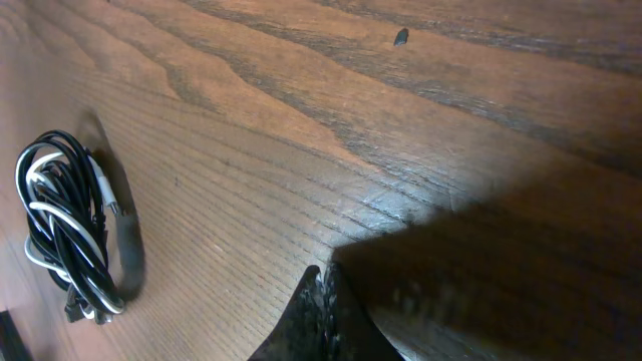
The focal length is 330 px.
Operator: farther from camera: the spot at pixel (404, 199) or the spot at pixel (192, 213)? Reply in plain English.
Robot: As for the spot at pixel (404, 199) and the spot at pixel (192, 213), the farther away is the spot at pixel (192, 213).
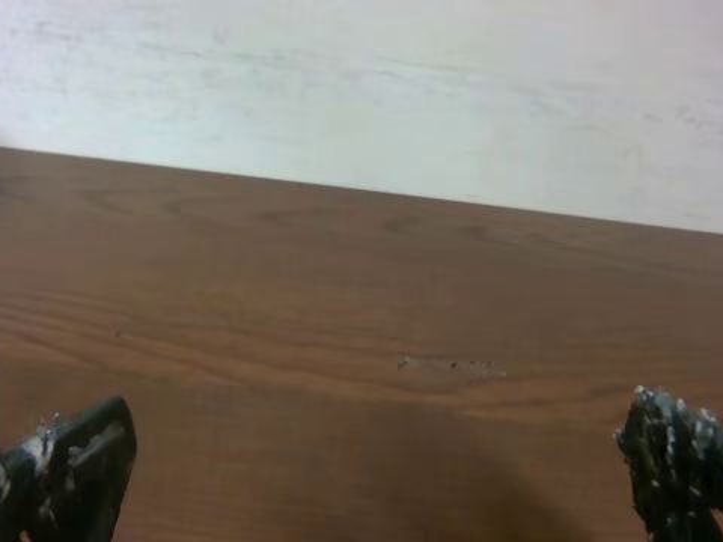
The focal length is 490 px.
Operator: farther from camera: the spot at pixel (2, 76) or the spot at pixel (711, 357)? Reply in plain English.
Robot: As for the spot at pixel (2, 76) and the spot at pixel (711, 357), the farther away is the spot at pixel (2, 76).
